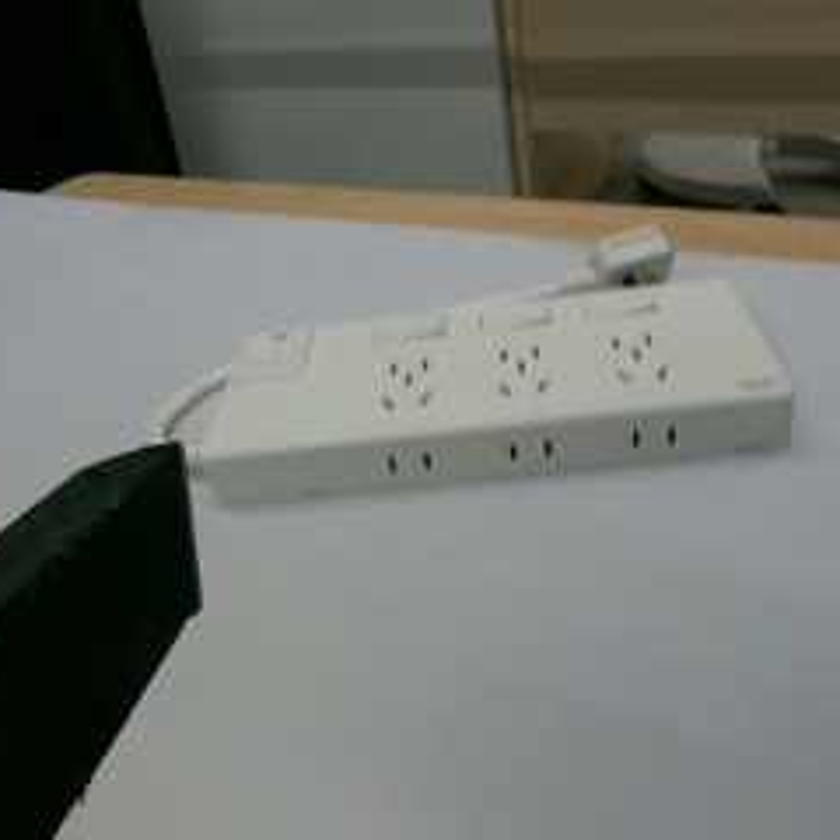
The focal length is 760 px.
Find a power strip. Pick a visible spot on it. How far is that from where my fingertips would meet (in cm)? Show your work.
Where the fingertips would meet: pixel (527, 463), depth: about 11.2 cm
Power strip: pixel (509, 397), depth: about 27.9 cm
Forward = object depth - fingertip depth = 27.9 - 11.2 = 16.7 cm
Right of the fingertips: about 0.6 cm
Down from the fingertips: about -1.5 cm
Distance = sqrt(forward^2 + right^2 + down^2) = sqrt(16.7^2 + 0.6^2 + (-1.5)^2) = 16.8 cm
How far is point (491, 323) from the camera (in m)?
0.318
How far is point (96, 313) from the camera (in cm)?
43.3
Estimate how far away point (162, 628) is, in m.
0.085
